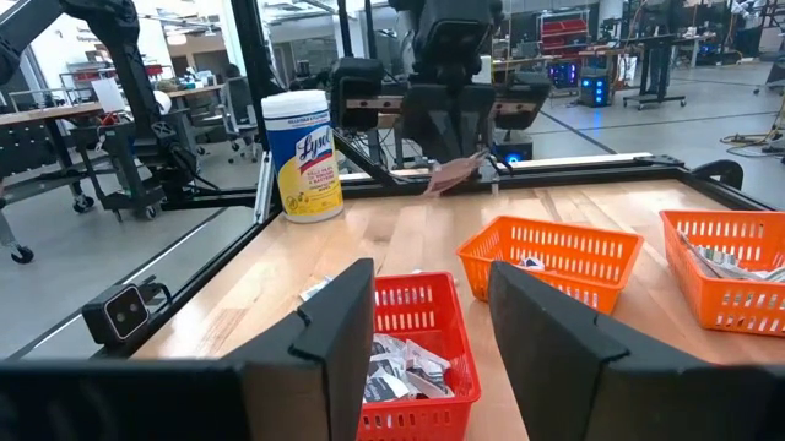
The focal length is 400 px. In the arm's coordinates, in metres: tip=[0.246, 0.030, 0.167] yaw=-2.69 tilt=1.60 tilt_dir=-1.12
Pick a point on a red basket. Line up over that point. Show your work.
Red basket: pixel (418, 308)
Where the gripper would land: below the image
Gap right in the image: about -0.002 m
Gap up in the image: about 0.234 m
Image right, in the arm's axes = (cos(yaw), sin(yaw)) = (cos(-2.69), sin(-2.69)) = (-0.900, -0.436)
Image up, in the arm's axes = (-sin(yaw), cos(yaw)) = (0.436, -0.900)
Move = gap right * image right + gap up * image up = -0.002 * (-0.900, -0.436) + 0.234 * (0.436, -0.900) = (0.104, -0.210) m
Goal = tip + move = (0.246, 0.030) + (0.104, -0.210) = (0.350, -0.180) m
Length of the move = sqrt(0.104^2 + (-0.210)^2) = 0.234 m
Lined up to begin with (within 0.02 m)? 0.234 >= 0.02, so no
